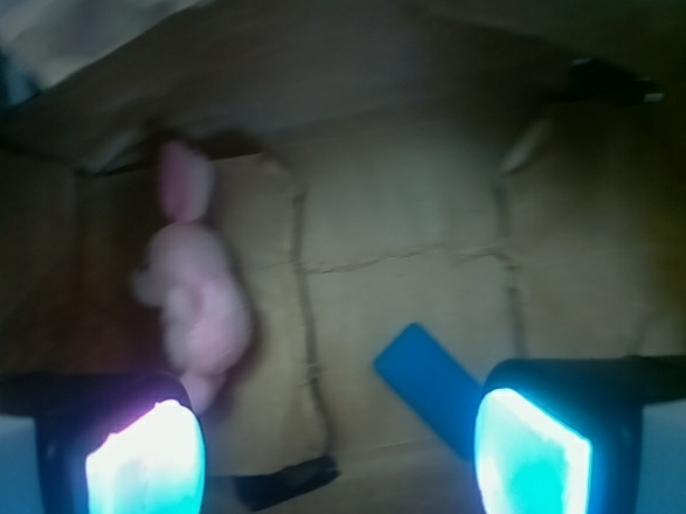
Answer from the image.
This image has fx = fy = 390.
**Figure out whether the pink bunny at pixel column 195, row 297 or the point at column 466, row 212 is nearer the camera.**
The pink bunny at pixel column 195, row 297

**Please determine how far apart the point at column 463, row 242 and the pink bunny at pixel column 195, row 297 are.**
13 cm

**What's the depth of the point at column 364, row 40 in this frame?**
16 cm

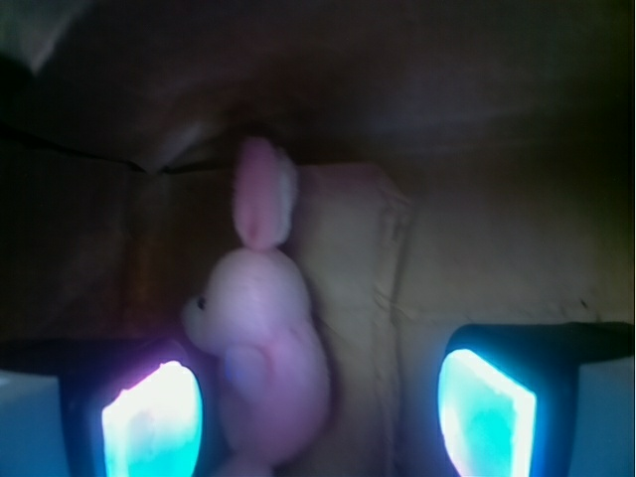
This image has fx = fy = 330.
**Figure out whether the point at column 216, row 292 or the point at column 130, row 318 is nearer the camera.**
The point at column 216, row 292

**Please determine how far apart the point at column 171, row 293 and the pink bunny at pixel column 266, row 348 are.**
5 cm

**What's the depth of the pink bunny at pixel column 266, row 348 in this frame?**
9 cm

